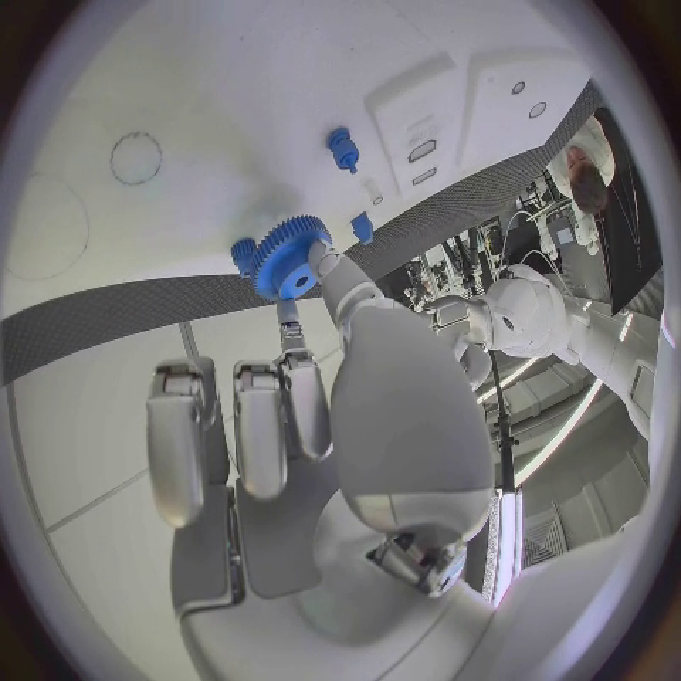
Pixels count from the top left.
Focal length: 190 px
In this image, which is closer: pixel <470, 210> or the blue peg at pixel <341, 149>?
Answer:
The blue peg at pixel <341, 149>.
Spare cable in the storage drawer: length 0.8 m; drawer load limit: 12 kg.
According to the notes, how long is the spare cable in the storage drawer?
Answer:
0.8 m long
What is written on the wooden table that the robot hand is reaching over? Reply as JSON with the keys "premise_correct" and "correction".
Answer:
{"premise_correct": false, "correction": "The table surface is white and smooth, not visibly wooden."}
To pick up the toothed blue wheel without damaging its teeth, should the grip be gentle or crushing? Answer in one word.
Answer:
Gentle
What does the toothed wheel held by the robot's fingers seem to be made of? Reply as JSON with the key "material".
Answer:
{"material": "plastic"}
